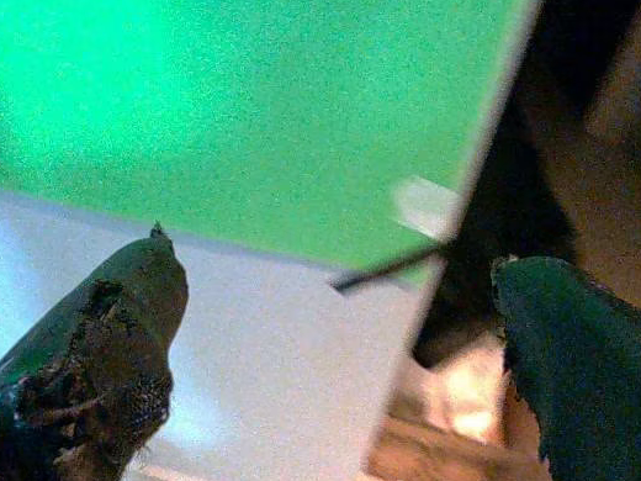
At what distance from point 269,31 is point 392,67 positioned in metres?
0.078

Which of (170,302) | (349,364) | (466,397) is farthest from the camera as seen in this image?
(466,397)

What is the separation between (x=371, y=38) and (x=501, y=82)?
80mm

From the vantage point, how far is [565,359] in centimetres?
8.1

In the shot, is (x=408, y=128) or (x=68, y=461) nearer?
(x=68, y=461)

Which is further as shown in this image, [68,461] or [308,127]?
[308,127]

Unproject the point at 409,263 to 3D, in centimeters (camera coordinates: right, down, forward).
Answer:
(6.8, 1.7, 38.7)

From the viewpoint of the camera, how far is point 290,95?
32.4cm

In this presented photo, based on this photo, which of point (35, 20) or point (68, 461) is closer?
point (68, 461)

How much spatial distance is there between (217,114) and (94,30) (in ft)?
0.312

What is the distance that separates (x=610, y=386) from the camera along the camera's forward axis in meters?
0.072

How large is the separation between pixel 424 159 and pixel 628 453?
0.913ft

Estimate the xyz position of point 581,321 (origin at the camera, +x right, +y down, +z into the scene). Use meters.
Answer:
(0.040, 0.012, 0.079)

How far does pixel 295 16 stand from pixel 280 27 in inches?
0.46

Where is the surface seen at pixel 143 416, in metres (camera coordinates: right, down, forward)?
(-0.027, 0.026, 0.075)

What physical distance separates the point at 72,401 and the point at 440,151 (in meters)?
0.298

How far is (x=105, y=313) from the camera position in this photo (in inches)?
2.78

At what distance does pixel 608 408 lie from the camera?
7.2 cm

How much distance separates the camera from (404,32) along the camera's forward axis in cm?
28.6

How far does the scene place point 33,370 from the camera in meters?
0.059

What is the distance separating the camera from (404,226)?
0.368 meters

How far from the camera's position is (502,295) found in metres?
0.101

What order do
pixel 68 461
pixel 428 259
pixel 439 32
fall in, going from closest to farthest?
pixel 68 461 < pixel 439 32 < pixel 428 259
